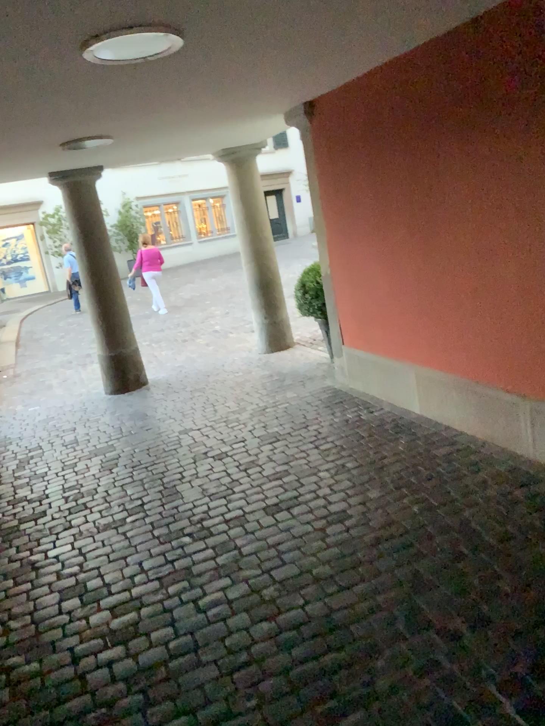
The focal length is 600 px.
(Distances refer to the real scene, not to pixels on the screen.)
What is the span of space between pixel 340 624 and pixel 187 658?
0.54 m

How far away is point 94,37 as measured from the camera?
2.03 m

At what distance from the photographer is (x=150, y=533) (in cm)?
298

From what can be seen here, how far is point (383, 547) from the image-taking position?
8.21 ft

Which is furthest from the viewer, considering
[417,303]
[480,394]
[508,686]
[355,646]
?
[417,303]

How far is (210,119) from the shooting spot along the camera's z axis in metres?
4.03

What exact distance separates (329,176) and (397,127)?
0.95 meters

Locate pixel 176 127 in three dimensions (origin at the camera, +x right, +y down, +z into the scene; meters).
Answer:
(-0.66, -1.57, 4.16)

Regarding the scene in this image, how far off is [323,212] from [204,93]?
1592 mm

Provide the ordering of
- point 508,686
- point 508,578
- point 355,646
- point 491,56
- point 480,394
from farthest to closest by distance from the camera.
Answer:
point 480,394 > point 491,56 > point 508,578 > point 355,646 > point 508,686

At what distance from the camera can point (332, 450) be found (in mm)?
3615

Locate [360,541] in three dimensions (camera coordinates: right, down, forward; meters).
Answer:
(0.38, 0.80, 2.57)

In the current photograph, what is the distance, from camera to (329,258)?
184 inches

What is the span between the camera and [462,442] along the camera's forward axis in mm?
3432

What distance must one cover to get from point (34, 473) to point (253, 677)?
2.71 m

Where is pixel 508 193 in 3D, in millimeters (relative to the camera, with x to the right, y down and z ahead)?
(1100, -753, 2797)

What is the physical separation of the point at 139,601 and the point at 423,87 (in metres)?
2.83

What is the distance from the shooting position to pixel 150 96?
3.08 meters

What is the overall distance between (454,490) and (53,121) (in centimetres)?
289

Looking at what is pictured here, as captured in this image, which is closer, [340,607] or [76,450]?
[340,607]

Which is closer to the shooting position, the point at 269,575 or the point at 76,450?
the point at 269,575

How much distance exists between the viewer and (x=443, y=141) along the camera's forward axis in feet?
10.2

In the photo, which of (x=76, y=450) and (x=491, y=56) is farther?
(x=76, y=450)
